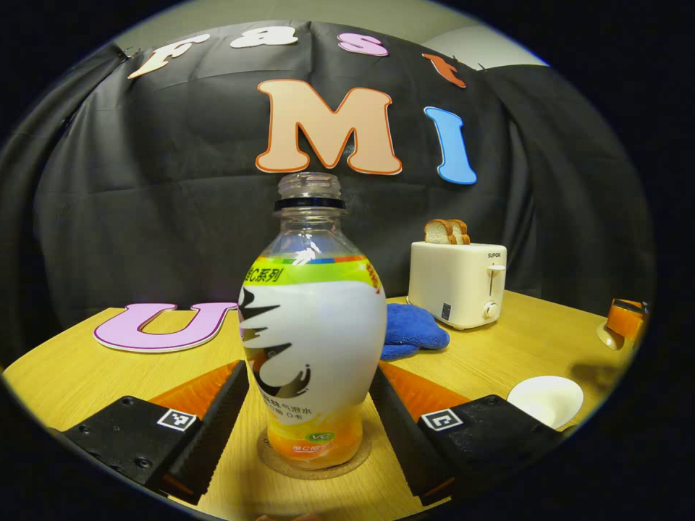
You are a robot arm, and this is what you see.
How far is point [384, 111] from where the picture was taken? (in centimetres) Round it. 52 centimetres.
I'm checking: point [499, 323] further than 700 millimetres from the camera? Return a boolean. False
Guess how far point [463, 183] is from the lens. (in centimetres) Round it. 64 centimetres.
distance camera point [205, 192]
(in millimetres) 429 millimetres.
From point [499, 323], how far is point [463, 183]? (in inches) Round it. 20 inches.
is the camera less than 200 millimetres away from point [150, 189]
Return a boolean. False
